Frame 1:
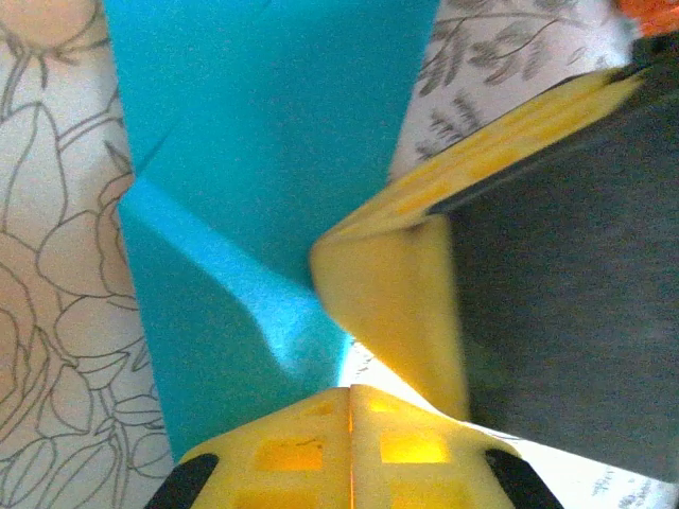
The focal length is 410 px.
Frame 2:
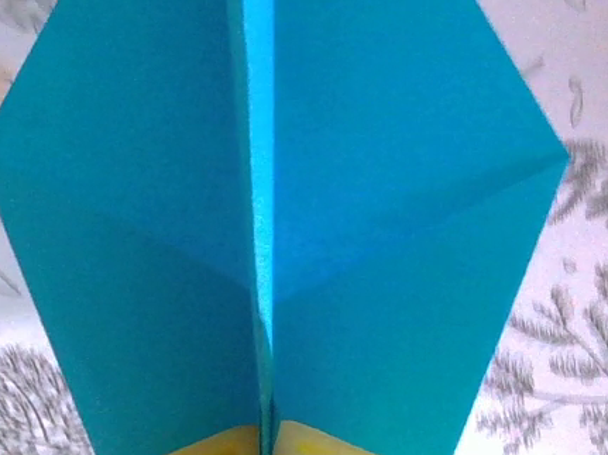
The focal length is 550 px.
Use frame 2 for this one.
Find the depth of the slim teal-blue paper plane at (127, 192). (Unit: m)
0.068 metres or so.
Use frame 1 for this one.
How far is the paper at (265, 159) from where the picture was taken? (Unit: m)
Approximately 0.081 metres.
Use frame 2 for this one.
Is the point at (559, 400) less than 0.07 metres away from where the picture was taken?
no
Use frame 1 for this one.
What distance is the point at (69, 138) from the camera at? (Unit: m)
The point at (69, 138) sits about 0.065 metres away.
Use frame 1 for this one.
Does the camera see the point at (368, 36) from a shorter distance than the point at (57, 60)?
no
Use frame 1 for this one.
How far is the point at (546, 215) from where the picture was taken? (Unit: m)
The camera is 0.051 metres from the point at (546, 215).
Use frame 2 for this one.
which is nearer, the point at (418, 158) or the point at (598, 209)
Closer: the point at (418, 158)
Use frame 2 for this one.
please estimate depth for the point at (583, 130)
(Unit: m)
I'd say 0.161 metres.
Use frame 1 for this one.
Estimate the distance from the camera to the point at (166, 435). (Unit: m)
0.078 metres.
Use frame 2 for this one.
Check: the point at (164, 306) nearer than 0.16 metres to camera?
yes
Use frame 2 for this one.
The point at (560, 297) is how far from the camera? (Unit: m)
About 0.163 metres.
